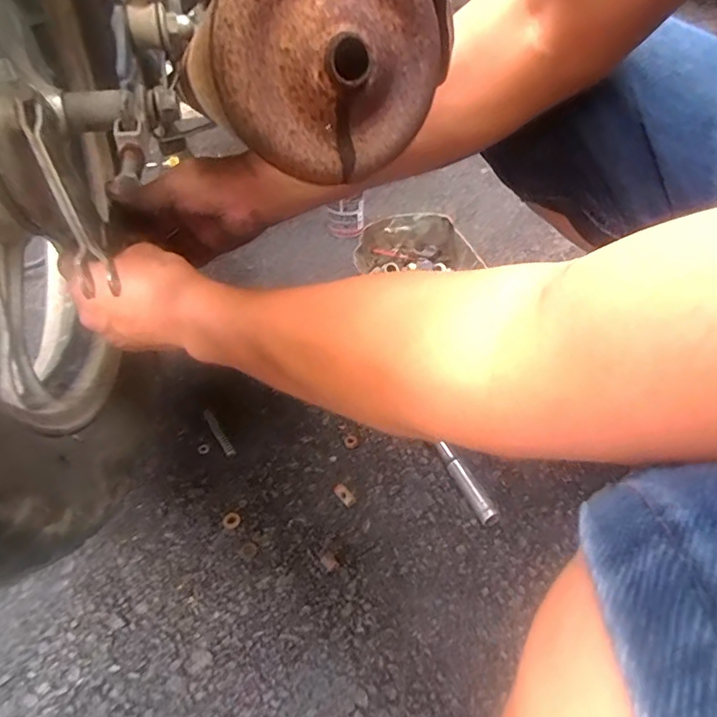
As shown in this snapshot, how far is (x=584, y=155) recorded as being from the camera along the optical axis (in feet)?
1.285

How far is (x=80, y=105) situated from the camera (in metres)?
0.350

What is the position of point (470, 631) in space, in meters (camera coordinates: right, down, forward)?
(0.090, 0.219, 0.432)

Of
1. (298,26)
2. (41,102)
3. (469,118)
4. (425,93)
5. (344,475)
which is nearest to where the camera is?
(298,26)

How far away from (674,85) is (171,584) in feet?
1.796

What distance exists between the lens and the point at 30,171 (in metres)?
0.321

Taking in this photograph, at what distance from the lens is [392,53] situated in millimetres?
245

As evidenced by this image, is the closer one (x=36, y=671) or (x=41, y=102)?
(x=41, y=102)

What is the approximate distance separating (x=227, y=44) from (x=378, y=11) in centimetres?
6.9

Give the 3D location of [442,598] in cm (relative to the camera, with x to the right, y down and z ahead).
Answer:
(7.1, 20.2, 45.2)

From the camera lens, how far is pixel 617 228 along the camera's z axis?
1.284ft

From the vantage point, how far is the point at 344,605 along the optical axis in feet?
1.479

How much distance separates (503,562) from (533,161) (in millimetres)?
338

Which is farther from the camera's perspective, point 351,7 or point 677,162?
point 677,162

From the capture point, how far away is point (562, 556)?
18.56 inches

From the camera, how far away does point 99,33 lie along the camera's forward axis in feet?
1.853

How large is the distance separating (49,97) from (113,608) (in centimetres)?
39.2

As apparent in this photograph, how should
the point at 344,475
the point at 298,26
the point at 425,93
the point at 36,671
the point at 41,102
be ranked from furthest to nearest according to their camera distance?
the point at 344,475 → the point at 36,671 → the point at 41,102 → the point at 425,93 → the point at 298,26

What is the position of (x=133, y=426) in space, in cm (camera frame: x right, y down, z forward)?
(-18.8, 5.7, 44.9)

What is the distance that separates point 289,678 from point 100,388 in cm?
27.0

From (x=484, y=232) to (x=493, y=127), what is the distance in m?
0.569

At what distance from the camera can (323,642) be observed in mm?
430
